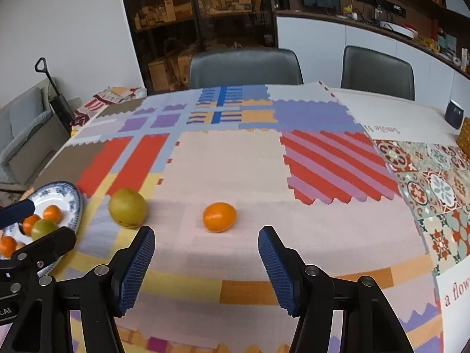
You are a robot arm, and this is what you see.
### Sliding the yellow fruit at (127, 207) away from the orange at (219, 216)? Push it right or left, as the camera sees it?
left

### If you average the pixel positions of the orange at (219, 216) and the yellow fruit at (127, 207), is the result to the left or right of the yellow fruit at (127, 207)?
right

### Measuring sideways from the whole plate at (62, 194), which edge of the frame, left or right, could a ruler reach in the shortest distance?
left

